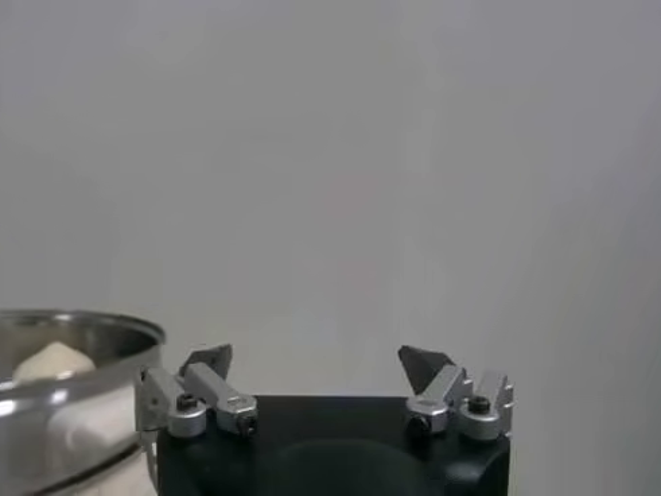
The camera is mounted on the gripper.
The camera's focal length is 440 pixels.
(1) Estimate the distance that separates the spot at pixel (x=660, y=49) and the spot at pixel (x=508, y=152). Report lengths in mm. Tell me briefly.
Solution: Somewhere around 179 millimeters.
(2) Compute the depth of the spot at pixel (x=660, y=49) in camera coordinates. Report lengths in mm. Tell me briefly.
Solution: I'd say 494 millimeters.
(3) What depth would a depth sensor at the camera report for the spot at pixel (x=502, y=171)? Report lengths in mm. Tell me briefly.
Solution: Approximately 527 millimeters.
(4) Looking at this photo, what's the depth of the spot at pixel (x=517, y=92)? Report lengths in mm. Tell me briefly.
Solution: I'd estimate 525 millimeters.
